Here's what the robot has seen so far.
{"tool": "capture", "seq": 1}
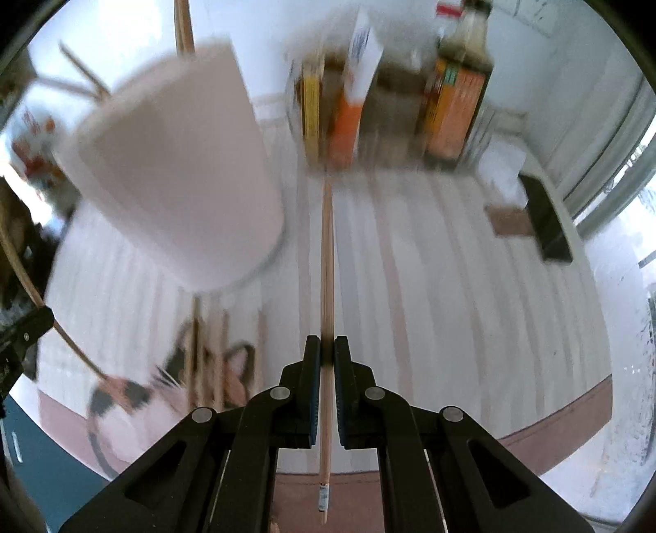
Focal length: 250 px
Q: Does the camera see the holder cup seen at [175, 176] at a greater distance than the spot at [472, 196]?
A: Nope
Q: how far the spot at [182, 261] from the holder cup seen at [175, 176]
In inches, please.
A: 3.4 inches
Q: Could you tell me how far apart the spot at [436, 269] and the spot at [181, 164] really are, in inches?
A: 9.5 inches
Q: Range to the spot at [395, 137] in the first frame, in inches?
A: 10.4 inches
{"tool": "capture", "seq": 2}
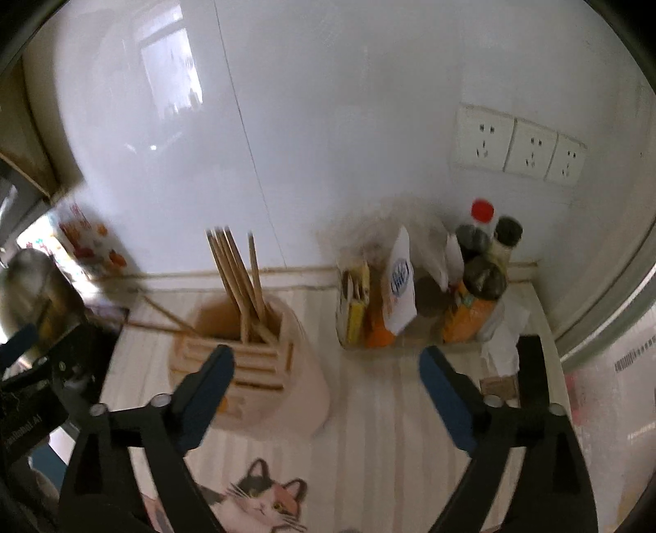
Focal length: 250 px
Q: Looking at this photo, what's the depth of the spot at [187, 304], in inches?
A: 18.8 inches
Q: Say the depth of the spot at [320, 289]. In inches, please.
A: 18.8 inches
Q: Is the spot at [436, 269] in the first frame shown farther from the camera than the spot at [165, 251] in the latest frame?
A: Nope
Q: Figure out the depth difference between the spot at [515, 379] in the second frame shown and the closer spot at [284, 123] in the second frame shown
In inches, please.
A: 2.8 inches
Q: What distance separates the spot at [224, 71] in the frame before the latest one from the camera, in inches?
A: 3.9 inches
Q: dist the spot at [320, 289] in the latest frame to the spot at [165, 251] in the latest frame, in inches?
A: 12.7 inches
